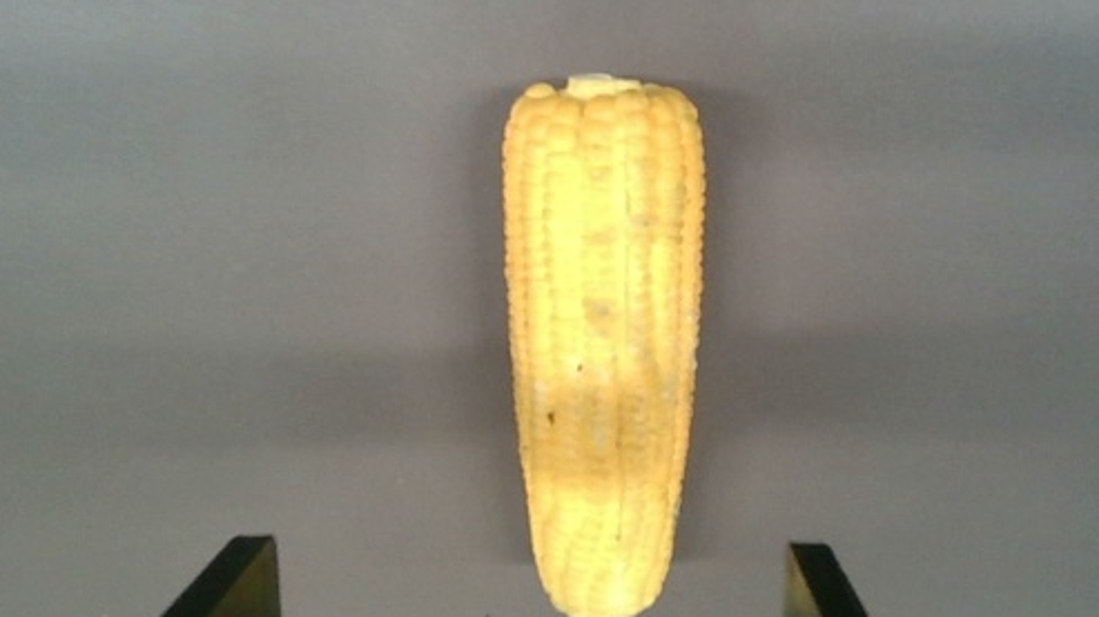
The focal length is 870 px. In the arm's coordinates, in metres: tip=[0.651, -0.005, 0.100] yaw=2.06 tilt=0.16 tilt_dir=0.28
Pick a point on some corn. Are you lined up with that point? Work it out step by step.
Corn: at (605, 344)
Where the gripper would land: (559, 421)
Gap right in the picture ≈ 0.012 m
Gap up in the picture ≈ 0.023 m
Picture right, in the arm's axes = (cos(yaw), sin(yaw)) = (cos(2.06), sin(2.06)) = (-0.470, 0.883)
Picture up, in the arm's axes = (-sin(yaw), cos(yaw)) = (-0.883, -0.470)
Move = gap right * picture right + gap up * picture up = 0.012 * (-0.470, 0.883) + 0.023 * (-0.883, -0.470) = (-0.026, 0.000) m
Target = tip + move = (0.651, -0.005) + (-0.026, 0.000) = (0.625, -0.005) m
Length of the move = sqrt((-0.026)^2 + 0.000^2) = 0.026 m
Lined up (within 0.02 m)? 0.026 >= 0.02, so no
